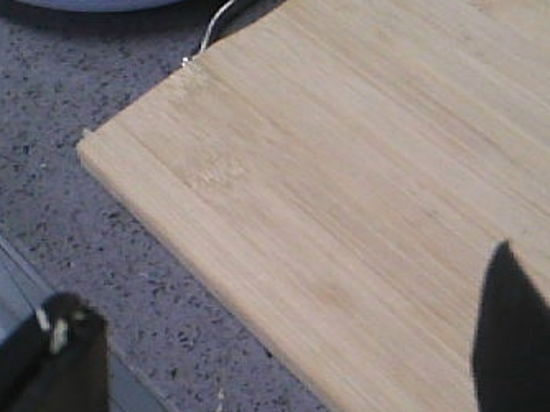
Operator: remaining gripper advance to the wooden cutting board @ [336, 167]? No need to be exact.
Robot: around 20cm
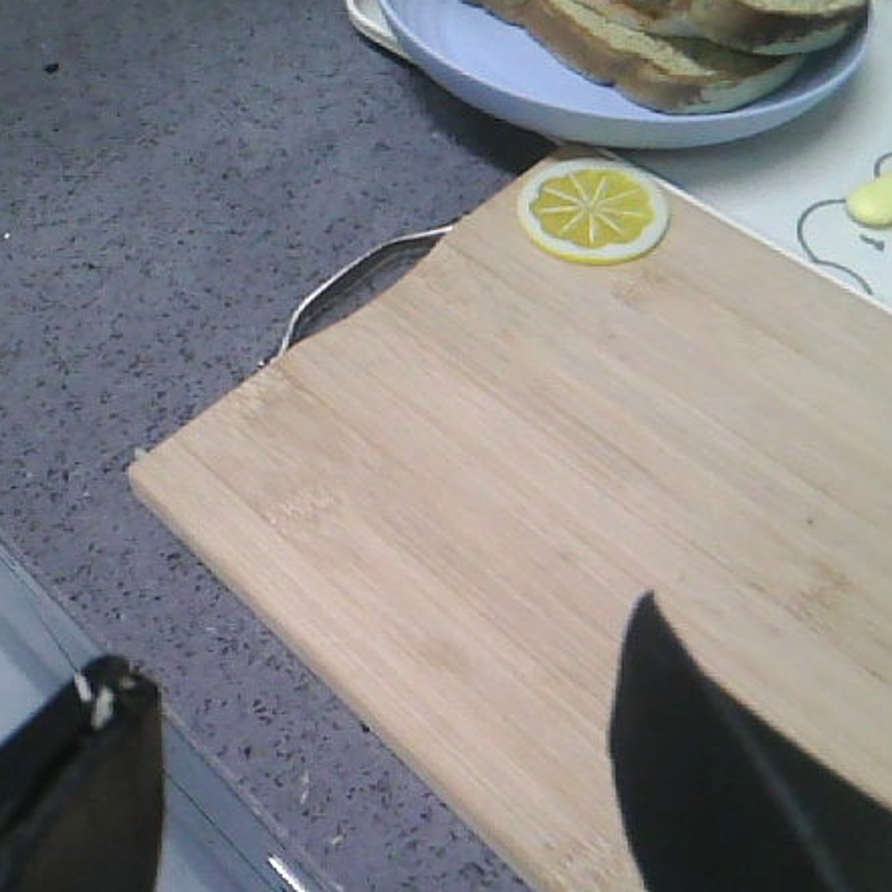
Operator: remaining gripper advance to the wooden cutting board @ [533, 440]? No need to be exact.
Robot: around 22cm
